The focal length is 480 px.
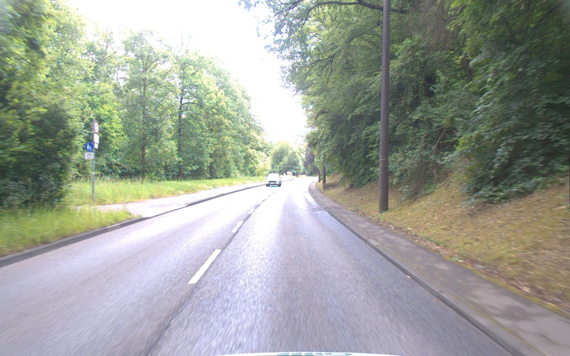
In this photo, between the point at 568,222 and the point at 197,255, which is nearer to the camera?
the point at 568,222

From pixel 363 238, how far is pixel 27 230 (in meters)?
7.25

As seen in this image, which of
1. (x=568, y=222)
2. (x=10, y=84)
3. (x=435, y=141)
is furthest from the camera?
(x=435, y=141)

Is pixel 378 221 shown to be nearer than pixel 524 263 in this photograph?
No

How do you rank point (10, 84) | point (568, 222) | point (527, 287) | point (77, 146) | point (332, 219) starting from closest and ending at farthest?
point (527, 287), point (568, 222), point (10, 84), point (77, 146), point (332, 219)

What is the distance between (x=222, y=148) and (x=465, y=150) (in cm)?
6171

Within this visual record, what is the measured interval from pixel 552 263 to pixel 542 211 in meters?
2.32

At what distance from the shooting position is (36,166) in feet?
43.3

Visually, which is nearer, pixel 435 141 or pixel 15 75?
pixel 15 75

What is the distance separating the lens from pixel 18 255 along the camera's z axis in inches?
331

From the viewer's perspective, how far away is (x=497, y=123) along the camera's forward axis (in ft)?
36.6

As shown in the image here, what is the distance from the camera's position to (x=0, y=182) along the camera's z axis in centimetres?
1151

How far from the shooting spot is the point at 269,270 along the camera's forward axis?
7893 mm

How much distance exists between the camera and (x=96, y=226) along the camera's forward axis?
1255cm

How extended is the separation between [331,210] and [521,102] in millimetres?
11113

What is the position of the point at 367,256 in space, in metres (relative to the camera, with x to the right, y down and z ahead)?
(1.48, 1.49, 9.19)

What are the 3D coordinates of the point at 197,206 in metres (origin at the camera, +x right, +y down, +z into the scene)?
(-4.54, 1.46, 23.73)

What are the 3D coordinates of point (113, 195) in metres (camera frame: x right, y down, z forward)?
(-8.44, 0.93, 22.95)

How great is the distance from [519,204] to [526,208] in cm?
37

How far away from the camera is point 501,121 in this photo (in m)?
11.1

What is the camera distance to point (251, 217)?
1773 centimetres

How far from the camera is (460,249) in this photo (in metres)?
8.84

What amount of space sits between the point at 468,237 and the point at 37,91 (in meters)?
11.3
